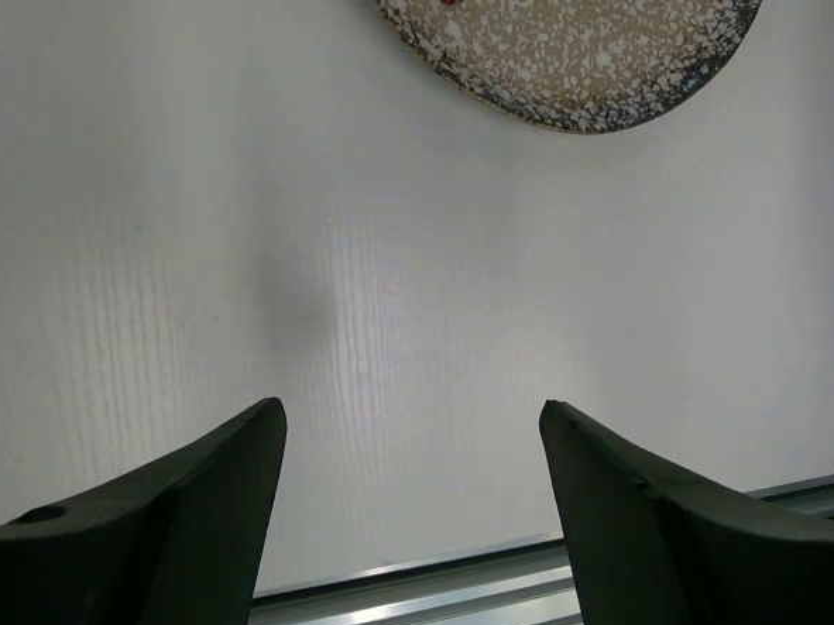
Measured at the fingertips, my distance to the speckled plate located at (583, 67) is 0.248m.
